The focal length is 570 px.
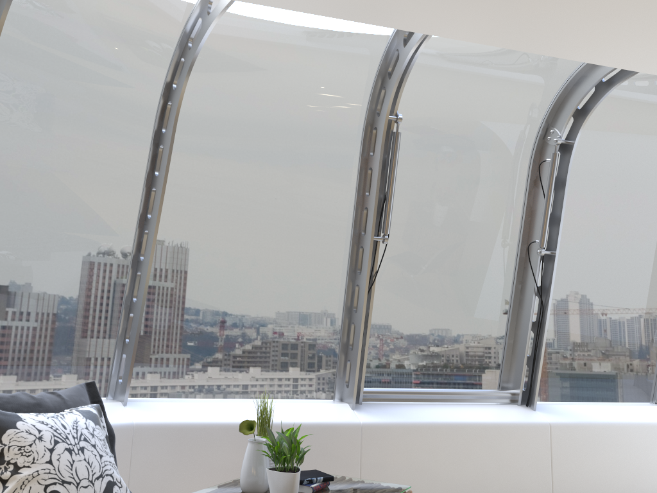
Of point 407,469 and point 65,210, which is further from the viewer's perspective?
point 407,469

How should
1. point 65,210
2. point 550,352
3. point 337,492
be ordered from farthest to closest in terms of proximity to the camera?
1. point 550,352
2. point 65,210
3. point 337,492

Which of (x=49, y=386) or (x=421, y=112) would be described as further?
(x=421, y=112)

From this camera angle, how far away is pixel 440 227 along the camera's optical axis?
4582 mm

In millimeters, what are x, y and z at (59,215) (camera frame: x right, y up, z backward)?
(-1715, 199, -3634)

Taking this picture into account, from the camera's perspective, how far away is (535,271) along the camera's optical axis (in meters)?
4.60

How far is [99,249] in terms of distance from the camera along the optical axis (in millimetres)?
3856

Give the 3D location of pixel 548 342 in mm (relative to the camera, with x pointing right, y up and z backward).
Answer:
(1913, -835, -4953)

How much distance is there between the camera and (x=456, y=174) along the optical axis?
4.56 metres

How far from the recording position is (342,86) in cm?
413

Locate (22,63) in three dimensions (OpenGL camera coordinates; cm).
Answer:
(-178, 106, -332)

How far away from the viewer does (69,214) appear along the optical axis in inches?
145

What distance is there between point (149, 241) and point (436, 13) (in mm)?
2306

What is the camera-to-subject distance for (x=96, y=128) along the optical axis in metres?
3.68

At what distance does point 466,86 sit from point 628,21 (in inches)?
53.8

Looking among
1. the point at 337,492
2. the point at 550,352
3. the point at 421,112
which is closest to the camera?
the point at 337,492

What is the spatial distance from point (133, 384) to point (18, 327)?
0.93m

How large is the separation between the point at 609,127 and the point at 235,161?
307cm

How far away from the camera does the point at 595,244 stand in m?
4.94

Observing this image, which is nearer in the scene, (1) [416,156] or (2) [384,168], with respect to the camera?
(2) [384,168]

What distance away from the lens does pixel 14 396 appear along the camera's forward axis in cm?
215

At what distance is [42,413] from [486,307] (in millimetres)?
3553

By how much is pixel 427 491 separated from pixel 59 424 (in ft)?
9.57
